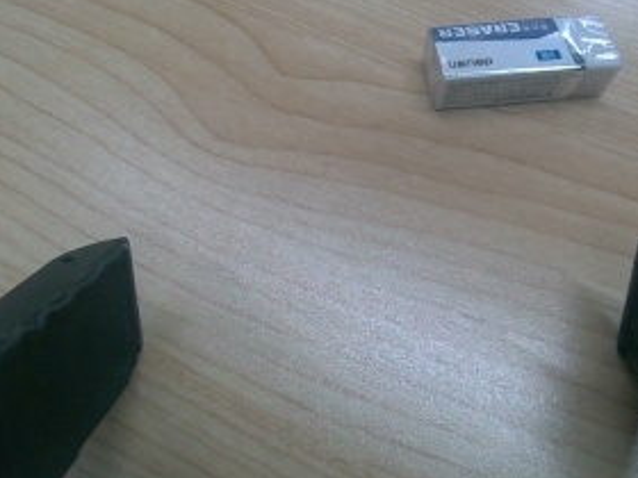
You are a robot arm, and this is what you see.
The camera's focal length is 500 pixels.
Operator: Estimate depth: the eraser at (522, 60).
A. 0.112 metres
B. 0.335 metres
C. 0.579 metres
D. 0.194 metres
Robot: A. 0.112 metres
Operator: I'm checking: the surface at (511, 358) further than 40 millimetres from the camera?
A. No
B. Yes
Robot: B. Yes
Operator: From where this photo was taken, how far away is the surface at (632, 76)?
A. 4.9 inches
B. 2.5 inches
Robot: A. 4.9 inches
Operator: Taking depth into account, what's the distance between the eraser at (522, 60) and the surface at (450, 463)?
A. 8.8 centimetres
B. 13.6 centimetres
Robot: A. 8.8 centimetres
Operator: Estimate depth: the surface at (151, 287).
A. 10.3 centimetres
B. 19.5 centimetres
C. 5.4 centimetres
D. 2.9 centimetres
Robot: A. 10.3 centimetres
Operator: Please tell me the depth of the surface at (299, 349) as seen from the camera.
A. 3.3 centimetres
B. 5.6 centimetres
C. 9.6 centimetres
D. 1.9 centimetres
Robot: C. 9.6 centimetres
